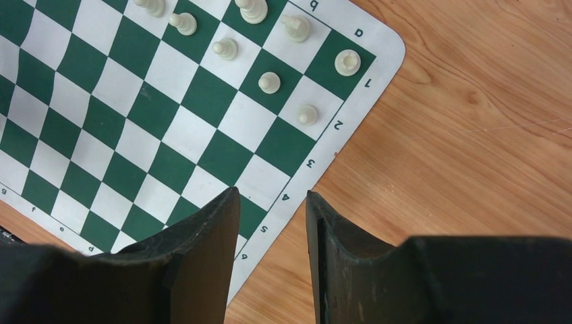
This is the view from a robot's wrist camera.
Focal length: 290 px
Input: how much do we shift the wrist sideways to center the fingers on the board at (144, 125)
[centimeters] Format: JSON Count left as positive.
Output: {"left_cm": 11.6}
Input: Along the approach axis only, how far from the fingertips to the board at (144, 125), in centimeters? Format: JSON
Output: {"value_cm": 10.2}
